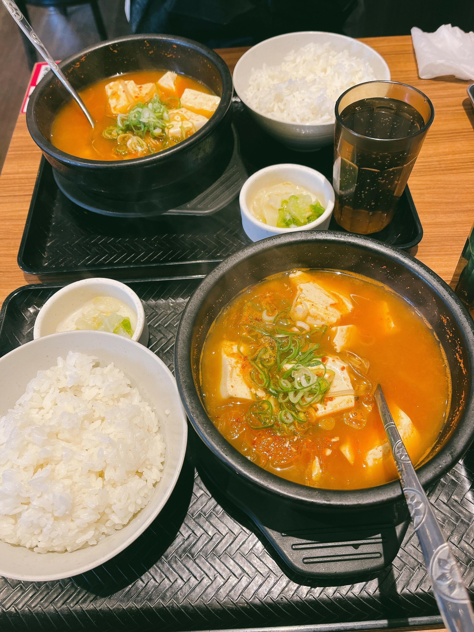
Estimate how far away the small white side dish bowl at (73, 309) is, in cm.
41.4
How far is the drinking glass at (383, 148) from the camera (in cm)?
42.7
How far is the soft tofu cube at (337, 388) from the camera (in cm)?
33.3
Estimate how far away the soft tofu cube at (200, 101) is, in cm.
54.6
